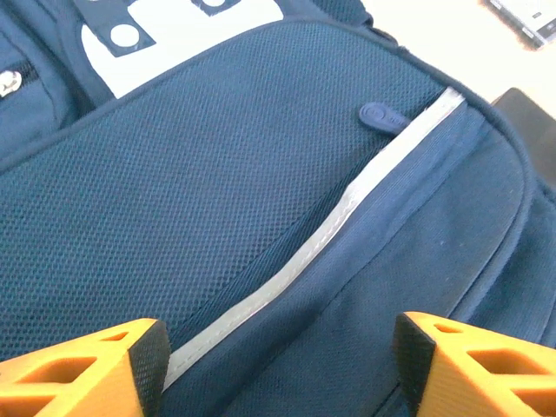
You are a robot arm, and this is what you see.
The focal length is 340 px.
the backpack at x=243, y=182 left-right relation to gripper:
Left
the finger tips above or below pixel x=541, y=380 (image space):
Above
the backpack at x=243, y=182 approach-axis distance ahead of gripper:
7 cm
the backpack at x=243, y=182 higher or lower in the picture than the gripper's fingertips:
Higher
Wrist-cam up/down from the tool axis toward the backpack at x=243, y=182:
Up
